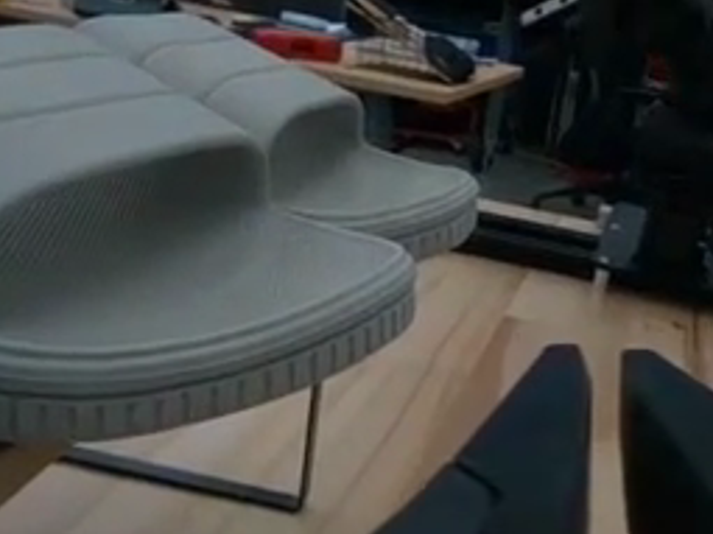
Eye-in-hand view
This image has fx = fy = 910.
Measured in 3D, the distance from the spot at <395, 40> to the spot at <85, 157> is 2359mm.
The depth of the spot at <85, 157> is 203mm.
Comparing the spot at <294, 57> and the spot at <107, 392>, the more distant object is the spot at <294, 57>.
